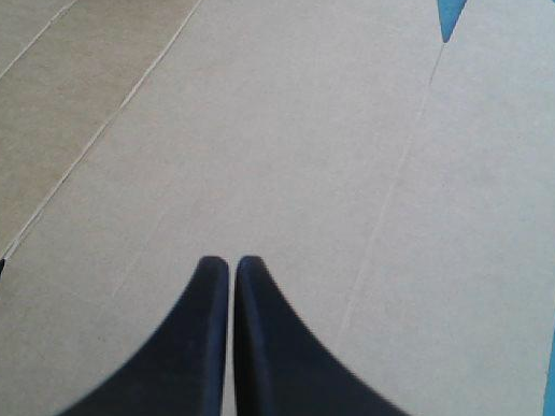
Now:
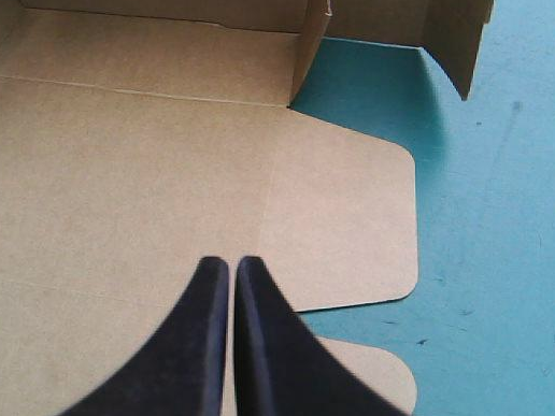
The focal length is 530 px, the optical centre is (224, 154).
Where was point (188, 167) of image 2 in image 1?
[150, 147]
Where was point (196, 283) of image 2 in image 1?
on the gripper
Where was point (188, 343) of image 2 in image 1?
on the gripper
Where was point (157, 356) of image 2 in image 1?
on the gripper
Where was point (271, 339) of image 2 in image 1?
on the gripper
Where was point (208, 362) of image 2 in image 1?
on the gripper
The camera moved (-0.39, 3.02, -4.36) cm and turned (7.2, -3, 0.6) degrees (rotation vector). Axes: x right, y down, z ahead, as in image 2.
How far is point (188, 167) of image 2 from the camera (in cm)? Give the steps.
Match in image 1: (150, 147)
Lens distortion: small
Corrected for the turn = (150, 147) rotated by (-7.2, 3, -0.6) degrees = (178, 214)
Shift in y = 214 − 167 = 47 px
Pixels from centre = 214 − 154 = 60 px
Depth = (focal length × move down − pixels from centre × move ahead) ÷ shift = (530 × 3.02 − 60 × (-4.36)) ÷ 47 = (1600.6 − (-261.6)) ÷ 47 = 1862.2 ÷ 47 = 39.6 cm
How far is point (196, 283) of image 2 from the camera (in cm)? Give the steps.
Match in image 1: it moves with the camera, so can't triangulate
Estimated depth ≈ 10.3 cm
